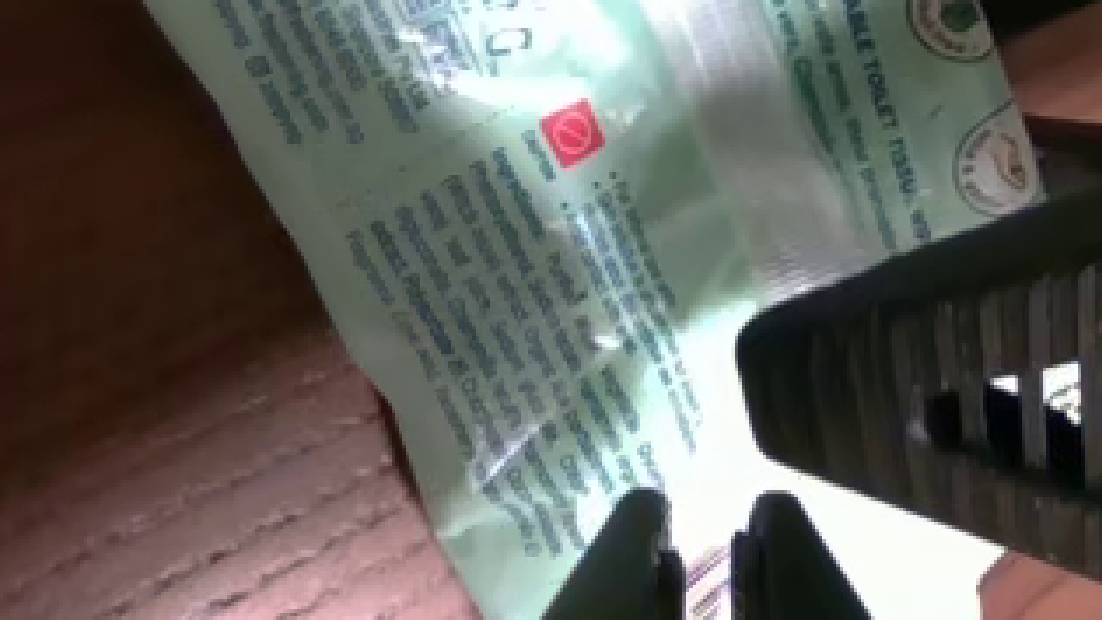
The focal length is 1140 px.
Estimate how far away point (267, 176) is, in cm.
10.0
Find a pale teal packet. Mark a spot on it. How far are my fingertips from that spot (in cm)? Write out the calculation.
Where the fingertips would meet: pixel (685, 555), depth ~ 9.5 cm
Pale teal packet: pixel (585, 43), depth ~ 10.4 cm
Ahead = object depth - fingertip depth = 10.4 - 9.5 = 0.9 cm
Right of the fingertips ~ -0.9 cm
Down from the fingertips ~ -4.4 cm
Total distance = sqrt(ahead**2 + right**2 + down**2) = sqrt(0.9**2 + (-0.9)**2 + (-4.4)**2) = 4.6 cm
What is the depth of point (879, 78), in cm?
11.3
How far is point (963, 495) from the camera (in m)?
0.095
